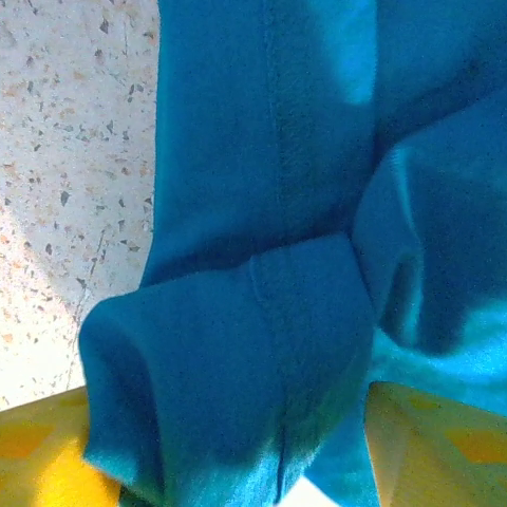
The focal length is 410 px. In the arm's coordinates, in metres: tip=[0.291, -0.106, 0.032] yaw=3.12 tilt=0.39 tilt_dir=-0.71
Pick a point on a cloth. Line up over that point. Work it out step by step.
Cloth: pixel (367, 187)
Where the gripper would land: (269, 364)
Error right in the picture ≈ 0.023 m
Error up in the picture ≈ 0.048 m
Picture right, in the arm's axes = (cos(yaw), sin(yaw)) = (cos(3.12), sin(3.12)) = (-1.000, 0.022)
Picture up, in the arm's axes = (-sin(yaw), cos(yaw)) = (-0.022, -1.000)
Move = error right × picture right + error up × picture up = 0.023 × (-1.000, 0.022) + 0.048 × (-0.022, -1.000) = (-0.024, -0.047) m
Goal = tip + move = (0.291, -0.106) + (-0.024, -0.047) = (0.267, -0.153) m
Distance to move = √((-0.024)² + (-0.047)²) = 0.053 m
Lined up to begin with (within 0.02 m)? 0.053 ≥ 0.02, so no
